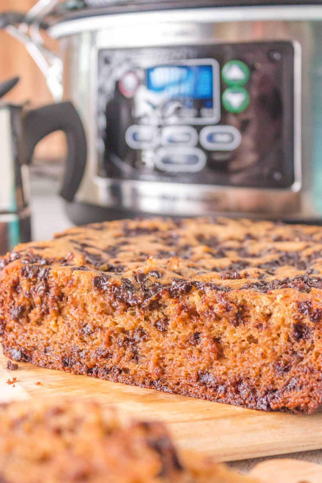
Measure longest side of the blue lcd display at 181,80.
A) 10 centimeters
B) 5 centimeters
-> B
Next: overall length of the black control panel at 198,115.
A) 52 centimeters
B) 14 centimeters
C) 27 centimeters
-> B
How far does the black control panel at 198,115 lie from the point of view of this shot?
A) 61 centimeters
B) 29 centimeters
-> A
From this vantage point, how far off is the blue lcd display at 181,80?
A) 110 centimeters
B) 198 centimeters
C) 61 centimeters
-> C
